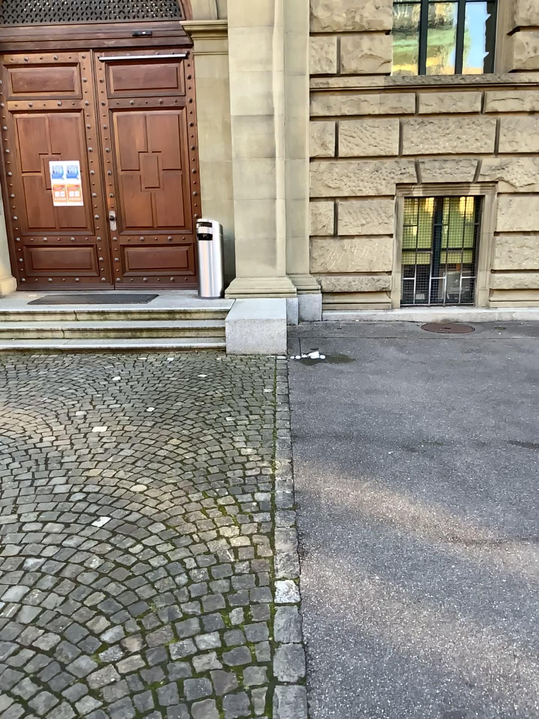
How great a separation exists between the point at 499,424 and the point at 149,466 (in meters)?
2.54

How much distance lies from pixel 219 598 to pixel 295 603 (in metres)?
0.32

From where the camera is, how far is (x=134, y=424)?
4.49 m

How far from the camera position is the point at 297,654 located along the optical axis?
2.22 metres

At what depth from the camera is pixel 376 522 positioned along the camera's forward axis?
3094 millimetres

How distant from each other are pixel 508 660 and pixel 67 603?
1.76 m

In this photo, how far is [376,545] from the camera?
289 cm

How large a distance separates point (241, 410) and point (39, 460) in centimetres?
154

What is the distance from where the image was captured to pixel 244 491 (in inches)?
136

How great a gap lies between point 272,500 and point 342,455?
29.5 inches

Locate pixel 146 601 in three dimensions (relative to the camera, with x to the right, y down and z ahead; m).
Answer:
(-0.52, 1.05, 2.52)

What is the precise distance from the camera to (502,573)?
105 inches

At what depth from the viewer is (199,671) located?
7.05ft

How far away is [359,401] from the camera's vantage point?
16.1 feet

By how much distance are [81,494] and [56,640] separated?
1192 millimetres

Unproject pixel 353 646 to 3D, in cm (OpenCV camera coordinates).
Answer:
(32, 111, 225)

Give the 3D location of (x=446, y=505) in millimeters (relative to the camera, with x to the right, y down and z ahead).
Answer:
(973, 841, 3256)

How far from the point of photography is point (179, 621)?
94.3 inches
